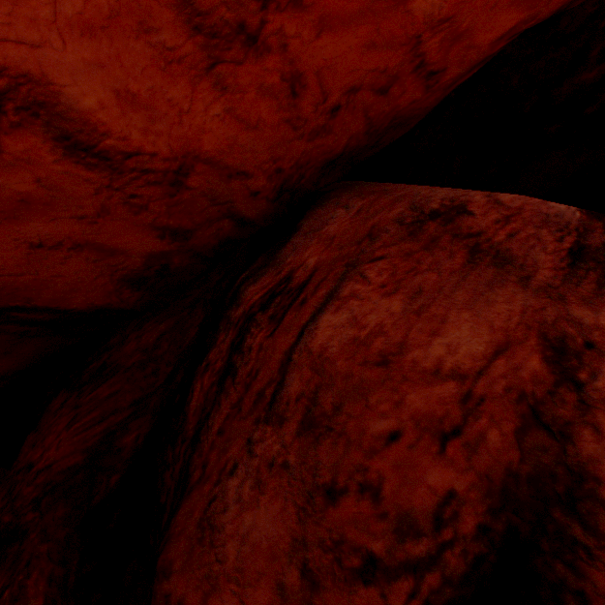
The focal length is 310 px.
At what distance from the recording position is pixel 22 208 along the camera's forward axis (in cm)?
233

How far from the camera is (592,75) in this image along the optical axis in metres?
5.25

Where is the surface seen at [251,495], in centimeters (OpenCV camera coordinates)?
(-27, 102, 165)

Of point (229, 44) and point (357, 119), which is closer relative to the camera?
point (229, 44)

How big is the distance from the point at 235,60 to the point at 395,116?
1816 mm

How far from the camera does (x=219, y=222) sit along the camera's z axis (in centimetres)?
313

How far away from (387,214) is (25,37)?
8.47 feet

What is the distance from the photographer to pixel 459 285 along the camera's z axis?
6.70 feet

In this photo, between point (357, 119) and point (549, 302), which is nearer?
point (549, 302)

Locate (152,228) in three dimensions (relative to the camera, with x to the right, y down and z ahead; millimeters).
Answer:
(-1383, -680, 2857)

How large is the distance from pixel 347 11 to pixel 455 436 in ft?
8.67

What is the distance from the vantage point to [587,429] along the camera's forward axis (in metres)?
1.41

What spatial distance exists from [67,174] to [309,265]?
1897 mm

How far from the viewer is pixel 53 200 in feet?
7.72

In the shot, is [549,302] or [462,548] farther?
[549,302]

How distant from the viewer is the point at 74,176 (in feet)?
7.31

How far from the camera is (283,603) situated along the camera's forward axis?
1367 mm

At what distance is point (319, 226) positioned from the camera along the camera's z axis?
306cm

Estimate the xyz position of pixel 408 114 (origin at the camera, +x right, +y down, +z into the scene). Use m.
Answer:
(1.11, -1.97, 3.23)

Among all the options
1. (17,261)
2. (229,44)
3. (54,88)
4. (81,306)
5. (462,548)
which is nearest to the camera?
(462,548)

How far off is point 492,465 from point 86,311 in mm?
3707

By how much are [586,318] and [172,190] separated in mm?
3025

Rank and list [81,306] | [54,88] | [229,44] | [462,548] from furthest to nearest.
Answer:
[81,306] > [229,44] > [54,88] > [462,548]
